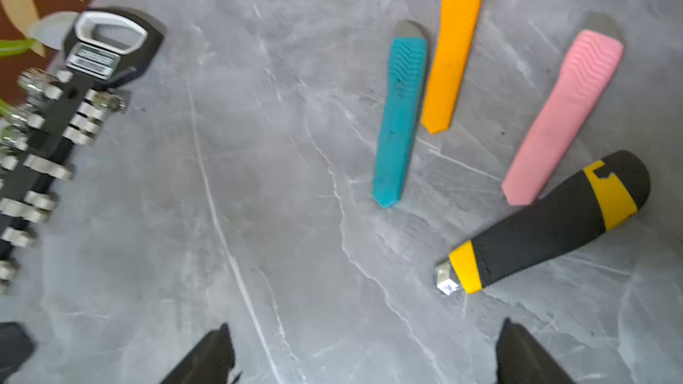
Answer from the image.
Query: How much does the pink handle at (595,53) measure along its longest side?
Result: 14.2 centimeters
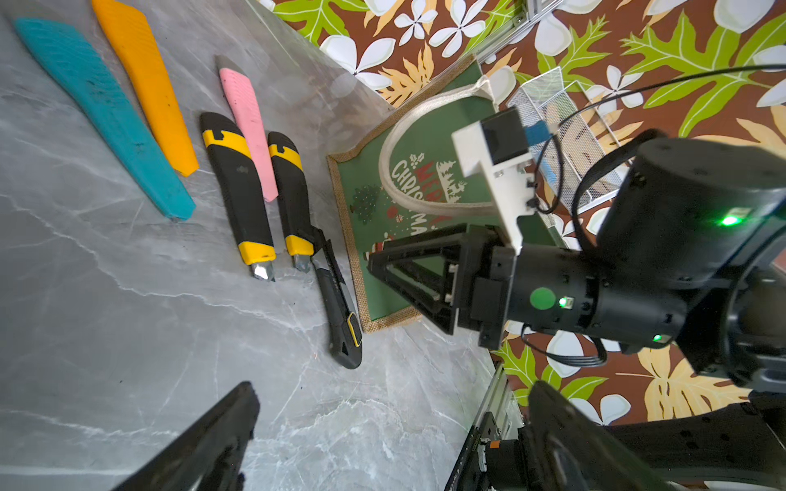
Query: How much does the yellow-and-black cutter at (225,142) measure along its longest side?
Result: 15.9 centimeters
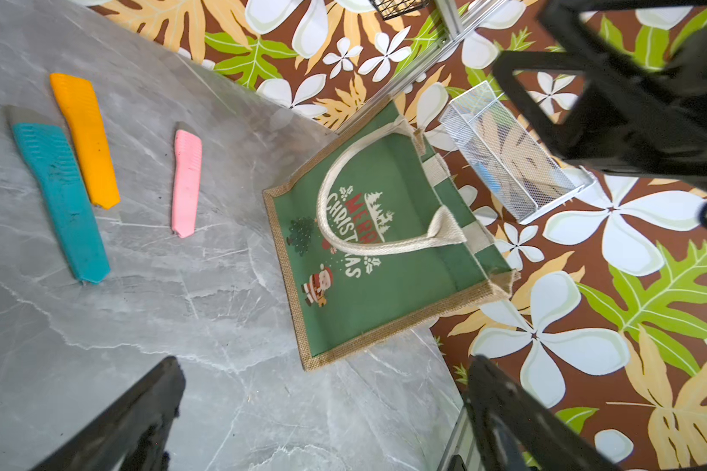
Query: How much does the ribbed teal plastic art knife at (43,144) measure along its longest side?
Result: 16.8 centimeters
